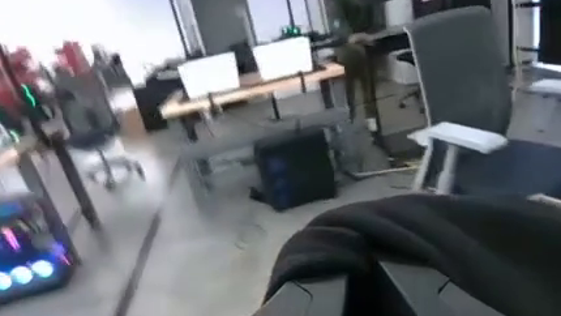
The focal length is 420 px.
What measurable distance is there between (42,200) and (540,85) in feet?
14.850

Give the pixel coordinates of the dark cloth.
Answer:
[522, 269]

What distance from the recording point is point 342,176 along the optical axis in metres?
3.517

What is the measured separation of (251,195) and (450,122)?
2.202 metres

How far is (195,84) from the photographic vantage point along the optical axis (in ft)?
10.749

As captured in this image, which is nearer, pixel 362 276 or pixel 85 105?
pixel 362 276

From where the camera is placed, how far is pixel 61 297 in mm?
2762

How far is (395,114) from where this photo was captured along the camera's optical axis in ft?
14.085

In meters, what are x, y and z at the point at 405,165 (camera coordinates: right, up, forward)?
(1.029, -0.060, 3.408)

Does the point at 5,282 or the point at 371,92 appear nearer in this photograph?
the point at 5,282

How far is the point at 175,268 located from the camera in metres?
2.755

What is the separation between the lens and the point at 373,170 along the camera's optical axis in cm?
346.9

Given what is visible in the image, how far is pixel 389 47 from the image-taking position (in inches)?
142.11

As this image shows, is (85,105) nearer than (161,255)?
No

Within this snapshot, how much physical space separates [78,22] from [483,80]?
355.9 cm

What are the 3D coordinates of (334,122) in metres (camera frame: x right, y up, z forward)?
(0.443, 0.286, 3.407)

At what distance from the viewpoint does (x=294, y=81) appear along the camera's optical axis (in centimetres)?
311.0

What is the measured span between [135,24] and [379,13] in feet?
7.675
